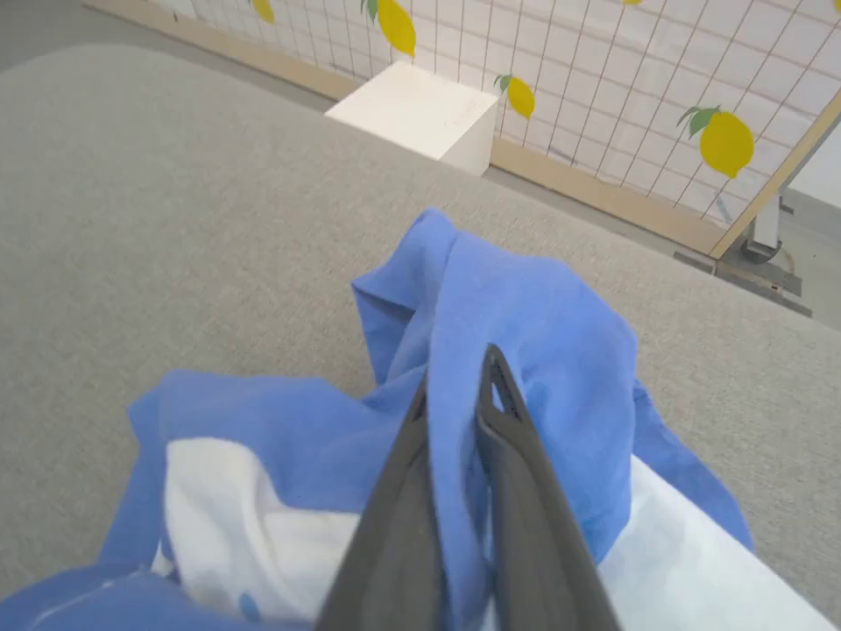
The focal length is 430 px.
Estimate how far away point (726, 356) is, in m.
0.244
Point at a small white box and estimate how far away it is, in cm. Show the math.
Pixel: (413, 108)
Edge pixels: (362, 86), (492, 138)
Apparent size = √((492 − 362)² + (138 − 86)²) = 140 px
Actual size ≈ 25.7 cm
Distance = focal length × actual size ÷ apparent size = 430 × 25.7 ÷ 140 = 78.9 cm
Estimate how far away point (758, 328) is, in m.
0.262
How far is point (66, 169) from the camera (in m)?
0.291
